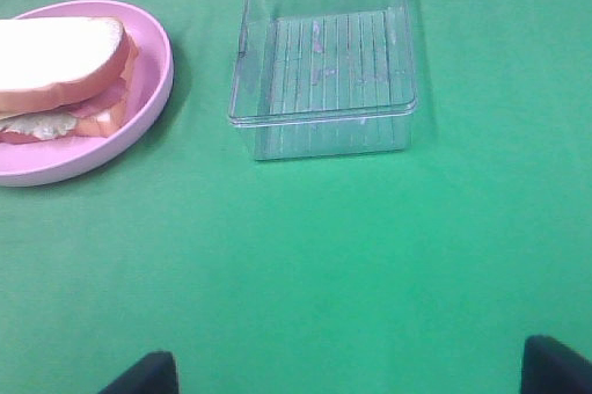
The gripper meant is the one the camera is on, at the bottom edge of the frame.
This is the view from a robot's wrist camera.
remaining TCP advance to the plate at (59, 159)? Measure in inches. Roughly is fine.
Around 14 inches forward.
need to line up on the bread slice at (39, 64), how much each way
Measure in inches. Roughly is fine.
Jog 9 inches to the left and 1 inch up.
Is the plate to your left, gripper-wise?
yes
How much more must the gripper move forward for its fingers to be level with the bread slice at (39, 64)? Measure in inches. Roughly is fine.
About 15 inches along the axis.
